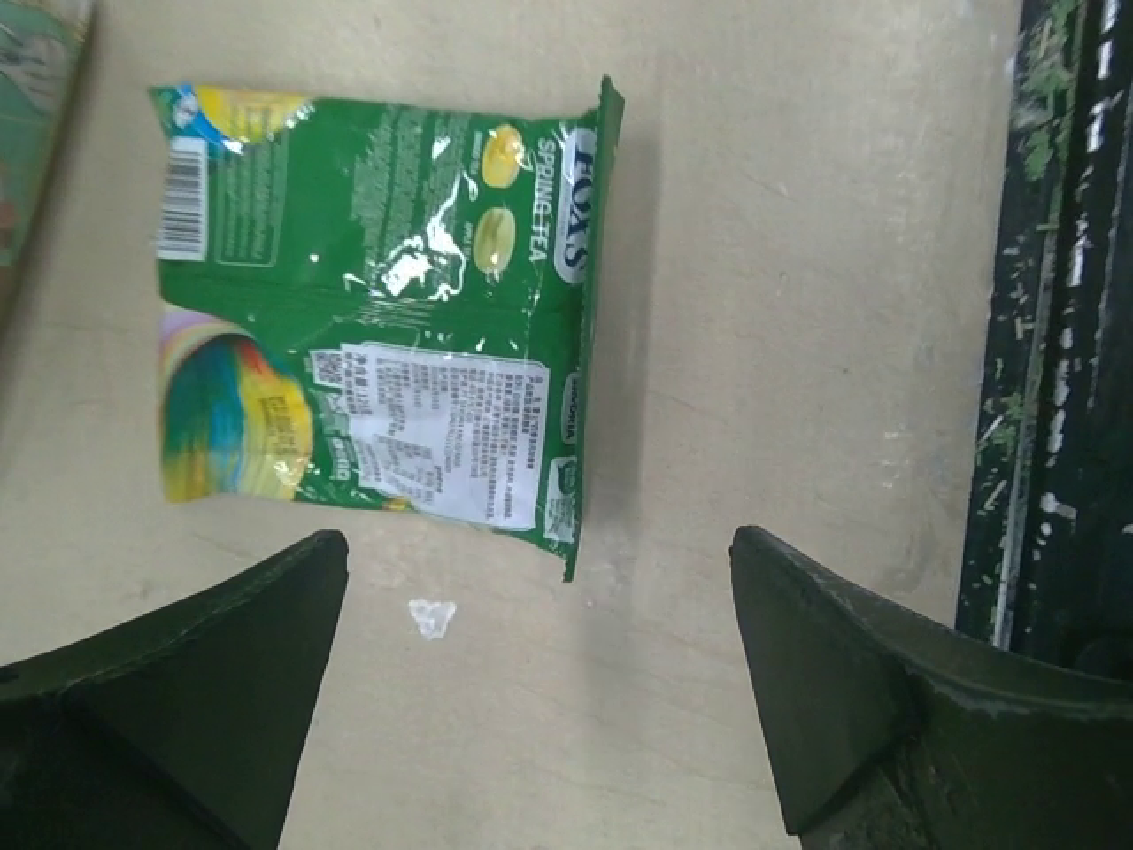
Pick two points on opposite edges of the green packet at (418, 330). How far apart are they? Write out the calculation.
Real size: about 13.6 cm
Endpoints: (162, 335), (592, 328)
Size in pixels = sqrt((592 - 162)^2 + (335 - 328)^2) = 430 px
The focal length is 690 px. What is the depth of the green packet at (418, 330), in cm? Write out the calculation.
Distance = focal length * real size / size in pixels = 690 * 13.6 / 430 = 21.8 cm
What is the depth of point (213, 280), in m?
0.210
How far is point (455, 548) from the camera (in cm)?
24.4
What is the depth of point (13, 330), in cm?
24.7
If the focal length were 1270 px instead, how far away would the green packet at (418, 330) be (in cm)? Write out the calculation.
Distance = focal length * real size / size in pixels = 1270 * 13.6 / 430 = 40.2 cm
